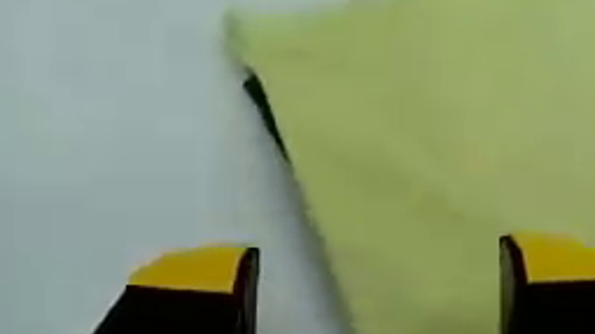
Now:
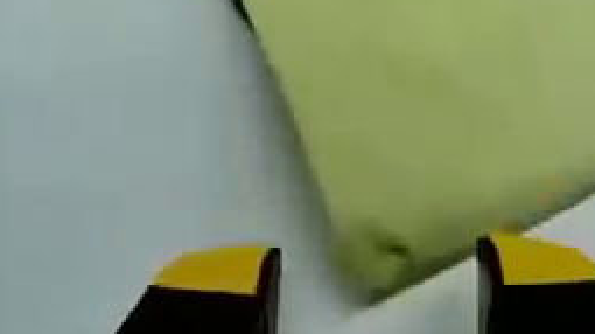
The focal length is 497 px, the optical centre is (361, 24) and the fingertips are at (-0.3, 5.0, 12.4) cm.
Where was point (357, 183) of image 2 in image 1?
out of view
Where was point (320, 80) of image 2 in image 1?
[357, 213]
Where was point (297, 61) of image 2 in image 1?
[333, 194]
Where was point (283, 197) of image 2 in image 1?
out of view
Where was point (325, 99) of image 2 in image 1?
[363, 236]
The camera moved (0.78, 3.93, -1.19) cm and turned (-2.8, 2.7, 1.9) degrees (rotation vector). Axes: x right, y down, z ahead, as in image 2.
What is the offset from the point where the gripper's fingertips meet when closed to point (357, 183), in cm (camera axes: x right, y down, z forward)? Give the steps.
Same point in image 1: out of view, so can't triangulate
Estimated depth ≈ 14.8 cm
Right of the camera ≈ -0.1 cm
Down from the camera ≈ 4.9 cm
Offset = (right, down, depth) - fingertips = (-0.1, 4.9, 14.8) - (-0.3, 5.0, 12.4) = (0.2, -0.1, 2.4) cm
Between the fingers? no
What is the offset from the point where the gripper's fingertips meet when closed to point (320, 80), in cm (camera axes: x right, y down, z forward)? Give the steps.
Same point in image 1: (357, 213)
Lens distortion: too large to triangulate
Estimated depth ≈ 17.8 cm
Right of the camera = (x - centre x) × depth / focal length = (320 - 361) × 17.8 / 497 = -1.5 cm
Down from the camera = (y - centre y) × depth / focal length = (80 - 24) × 17.8 / 497 = 2.0 cm
Offset = (right, down, depth) - fingertips = (-1.5, 2.0, 17.8) - (-0.3, 5.0, 12.4) = (-1.2, -3.0, 5.4) cm
Between the fingers? no
